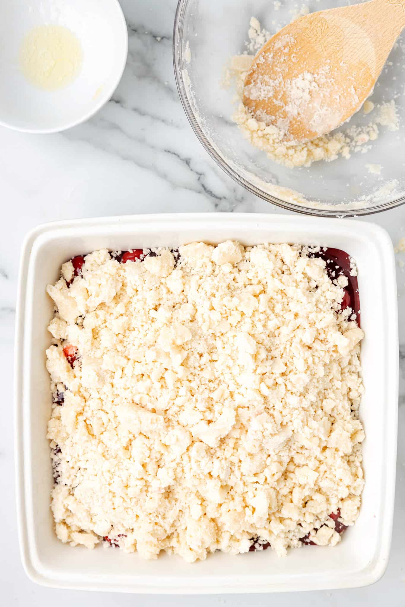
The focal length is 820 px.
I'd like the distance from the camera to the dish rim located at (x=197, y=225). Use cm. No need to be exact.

About 50 cm.

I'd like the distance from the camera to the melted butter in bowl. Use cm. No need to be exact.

About 55 cm.

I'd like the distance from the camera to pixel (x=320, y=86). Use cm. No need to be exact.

About 52 cm.

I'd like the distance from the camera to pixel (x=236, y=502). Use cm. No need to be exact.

About 49 cm.

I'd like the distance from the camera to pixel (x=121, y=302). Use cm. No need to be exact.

About 50 cm.

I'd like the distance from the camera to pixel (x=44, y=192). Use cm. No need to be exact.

About 56 cm.

